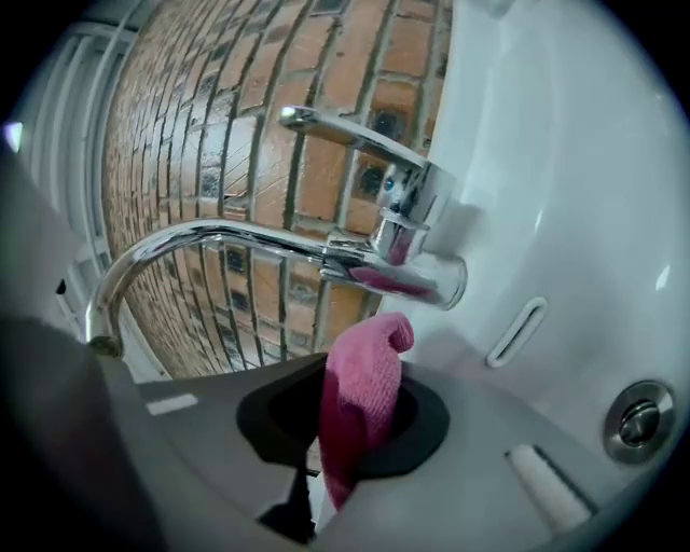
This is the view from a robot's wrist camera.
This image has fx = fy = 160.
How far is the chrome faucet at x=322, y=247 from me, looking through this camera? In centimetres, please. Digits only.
11.0
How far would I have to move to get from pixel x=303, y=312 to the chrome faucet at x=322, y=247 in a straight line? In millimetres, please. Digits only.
156
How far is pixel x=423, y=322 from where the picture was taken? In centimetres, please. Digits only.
13.9
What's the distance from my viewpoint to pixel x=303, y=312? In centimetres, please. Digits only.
23.8
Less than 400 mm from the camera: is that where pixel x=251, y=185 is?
Yes.
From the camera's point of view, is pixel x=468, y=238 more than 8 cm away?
Yes.
